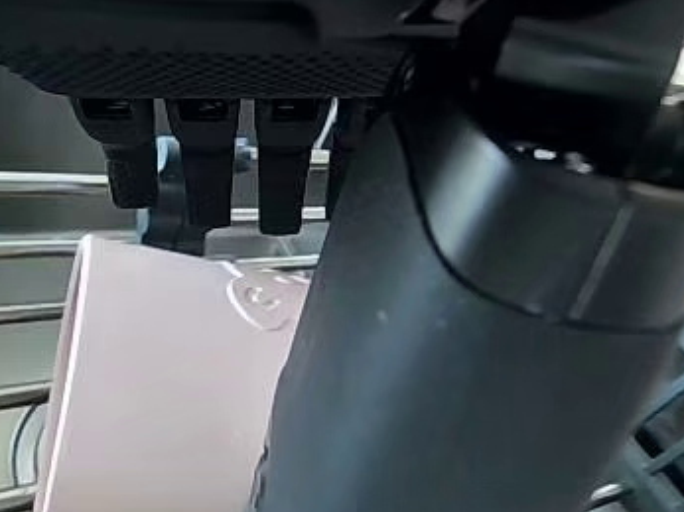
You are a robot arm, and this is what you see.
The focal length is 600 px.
I'm trying to tell which is farther from the camera, the spot at x=215, y=34 or the spot at x=280, y=436.
The spot at x=280, y=436.
How far away from the viewer does the spot at x=422, y=333 sit?
~6.3 centimeters.
The spot at x=36, y=50 is how far from the spot at x=280, y=436?
~5.7 centimeters.
Need depth of the spot at x=485, y=453 from the camera.
~6.8 centimeters.
What's the depth to the spot at x=653, y=180?
~6.5 centimeters.
